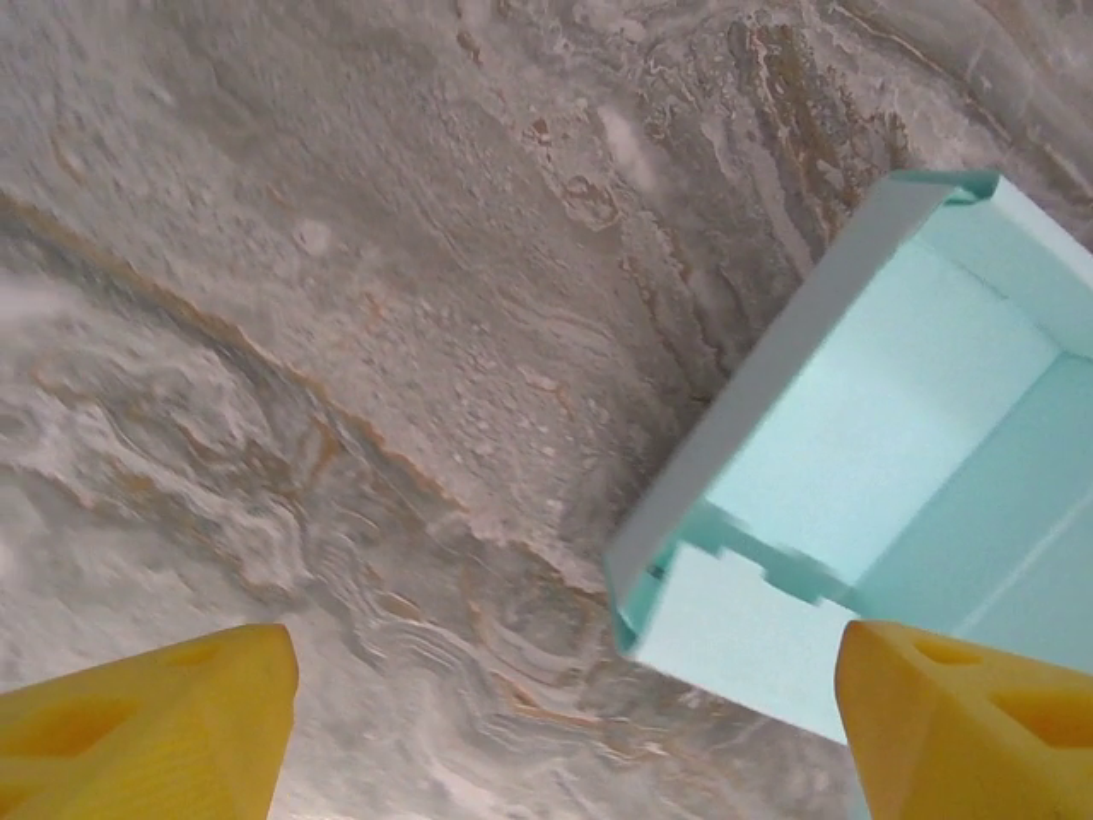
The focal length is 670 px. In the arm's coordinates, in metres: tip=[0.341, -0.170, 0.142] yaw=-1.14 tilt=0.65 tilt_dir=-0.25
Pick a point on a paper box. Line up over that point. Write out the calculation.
Paper box: at (890, 465)
Going straight down, the gripper lands at: (388, 542)
Error right in the picture: about 0.164 m
Error up in the picture: about 0.022 m
Picture right, in the arm's axes = (cos(yaw), sin(yaw)) = (cos(-1.14), sin(-1.14)) = (0.418, -0.909)
Picture up, in the arm's axes = (-sin(yaw), cos(yaw)) = (0.909, 0.418)
Move = error right * picture right + error up * picture up = 0.164 * (0.418, -0.909) + 0.022 * (0.909, 0.418) = (0.089, -0.140) m
Goal = tip + move = (0.341, -0.170) + (0.089, -0.140) = (0.430, -0.310) m
Length of the move = sqrt(0.089^2 + (-0.140)^2) = 0.166 m
Already lined up (within 0.02 m)? 0.166 >= 0.02, so no
